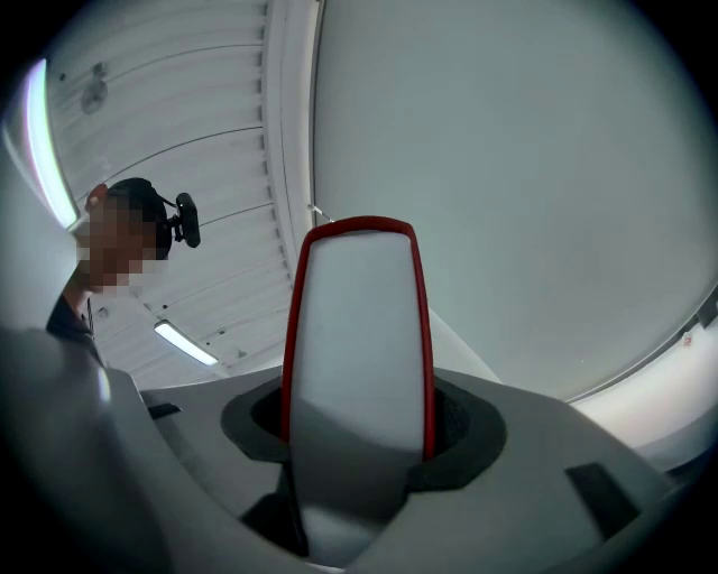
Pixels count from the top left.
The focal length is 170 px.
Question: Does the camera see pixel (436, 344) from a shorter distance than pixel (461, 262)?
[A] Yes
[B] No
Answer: [B]

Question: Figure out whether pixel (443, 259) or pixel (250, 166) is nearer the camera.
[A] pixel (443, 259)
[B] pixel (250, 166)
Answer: [A]

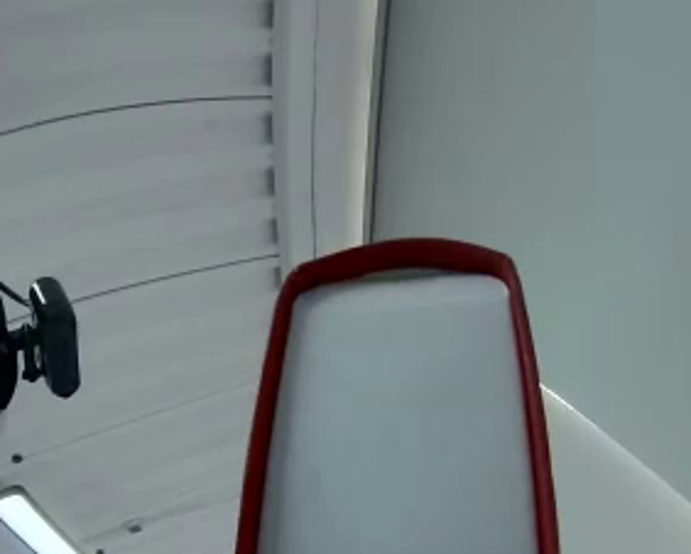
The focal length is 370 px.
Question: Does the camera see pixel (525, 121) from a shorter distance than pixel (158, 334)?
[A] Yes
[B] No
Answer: [A]

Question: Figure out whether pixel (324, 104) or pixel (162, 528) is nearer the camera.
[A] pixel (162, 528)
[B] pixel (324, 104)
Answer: [B]

